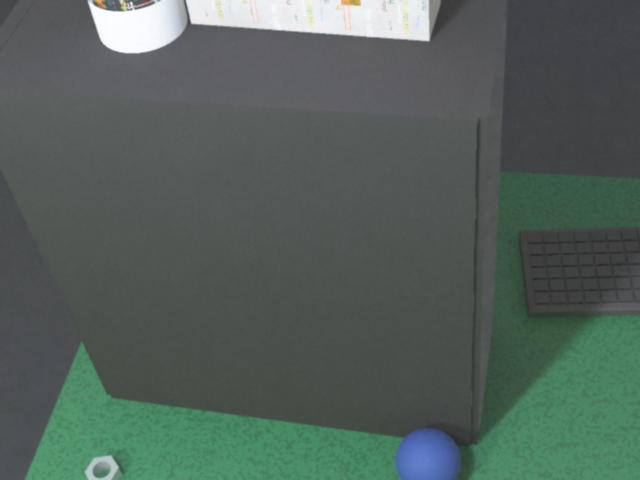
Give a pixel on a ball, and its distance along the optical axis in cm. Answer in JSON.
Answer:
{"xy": [428, 456], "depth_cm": 97.9}

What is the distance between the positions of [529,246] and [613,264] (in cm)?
10.1

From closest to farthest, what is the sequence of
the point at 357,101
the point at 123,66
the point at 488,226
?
the point at 357,101, the point at 123,66, the point at 488,226

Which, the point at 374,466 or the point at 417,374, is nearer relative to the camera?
the point at 417,374

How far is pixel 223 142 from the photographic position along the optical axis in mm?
789

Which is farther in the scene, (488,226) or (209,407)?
(209,407)

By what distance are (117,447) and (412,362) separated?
0.36 meters

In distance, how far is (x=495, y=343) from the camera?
3.741 ft

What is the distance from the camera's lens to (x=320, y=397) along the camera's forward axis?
104.4 centimetres

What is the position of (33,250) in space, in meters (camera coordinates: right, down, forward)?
(-0.666, 0.024, 2.295)

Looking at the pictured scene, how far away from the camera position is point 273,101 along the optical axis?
2.471 feet

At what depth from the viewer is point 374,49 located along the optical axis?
0.78 metres

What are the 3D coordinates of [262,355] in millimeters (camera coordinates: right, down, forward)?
(-59, 118, 1008)

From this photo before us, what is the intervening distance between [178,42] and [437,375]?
0.41 metres

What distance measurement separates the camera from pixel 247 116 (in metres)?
0.76

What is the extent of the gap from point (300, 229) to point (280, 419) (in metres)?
0.33

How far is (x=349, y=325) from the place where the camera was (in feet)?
3.07

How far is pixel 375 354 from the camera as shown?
963 millimetres
